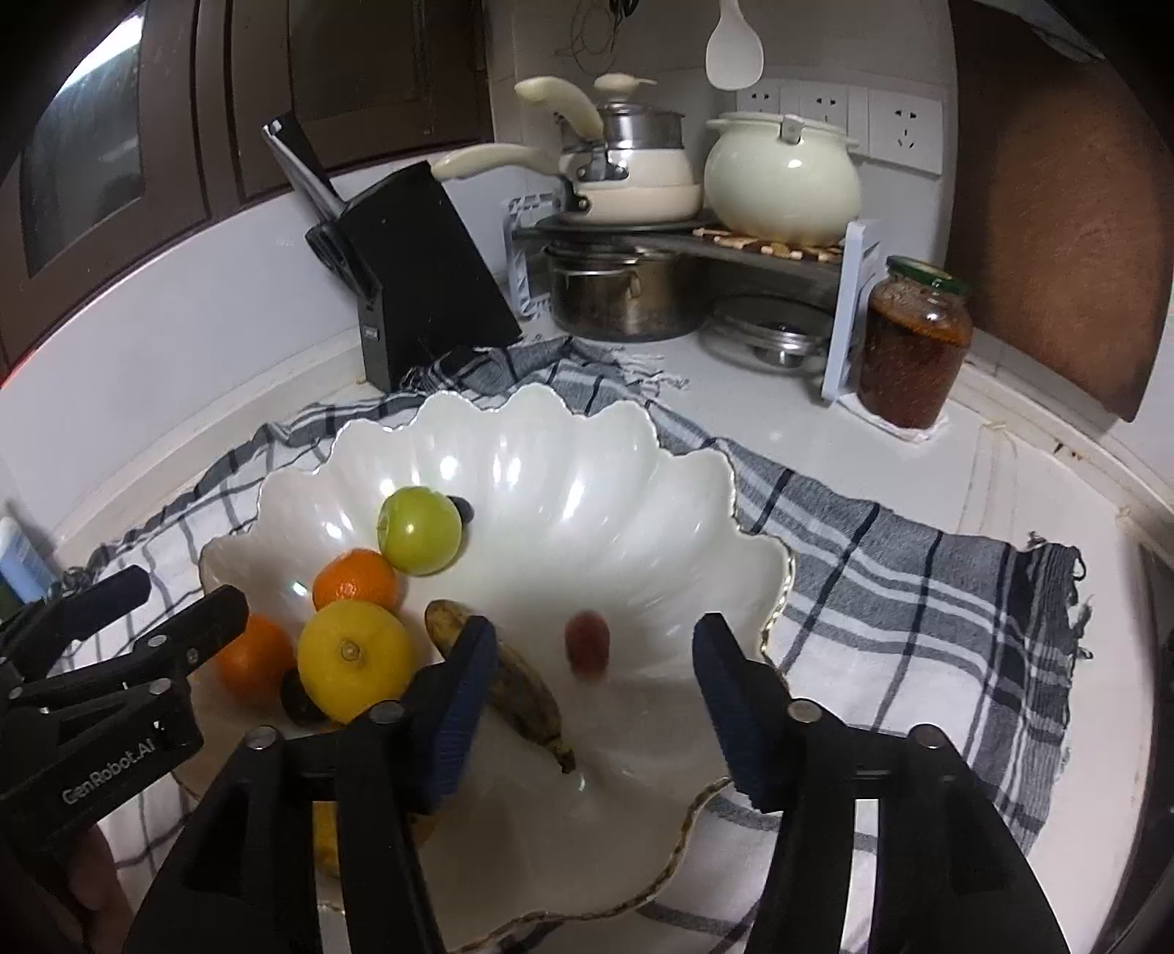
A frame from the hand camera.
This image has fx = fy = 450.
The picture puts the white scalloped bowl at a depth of 26cm.
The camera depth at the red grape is 21cm.
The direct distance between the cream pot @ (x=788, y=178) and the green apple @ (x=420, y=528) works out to 39cm.
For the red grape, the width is 2cm.
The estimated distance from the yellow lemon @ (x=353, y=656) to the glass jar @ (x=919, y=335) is 42cm.
